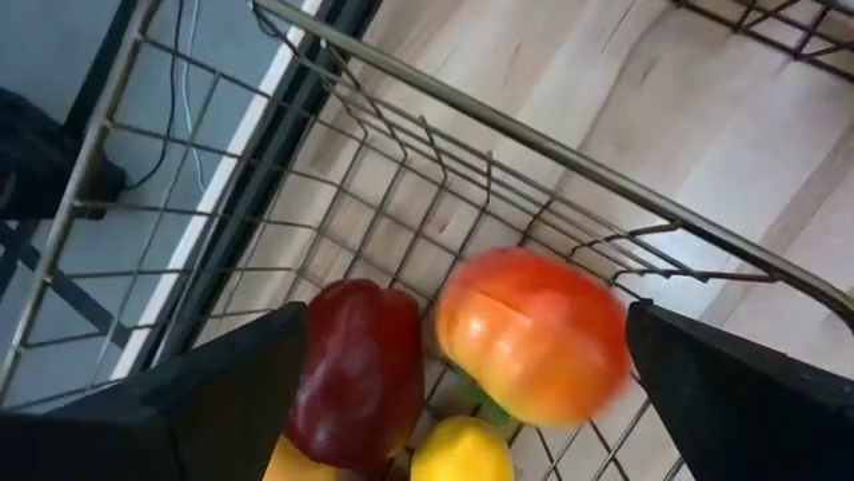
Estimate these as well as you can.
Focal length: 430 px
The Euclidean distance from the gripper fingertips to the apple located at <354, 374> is 9.1 cm.
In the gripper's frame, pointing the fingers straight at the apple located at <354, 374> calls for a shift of 4.3 cm left and 5.8 cm down.
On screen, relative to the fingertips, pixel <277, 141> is higher.
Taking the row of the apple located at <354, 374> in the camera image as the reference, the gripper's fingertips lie above it.
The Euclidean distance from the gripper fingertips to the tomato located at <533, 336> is 4.7 cm.
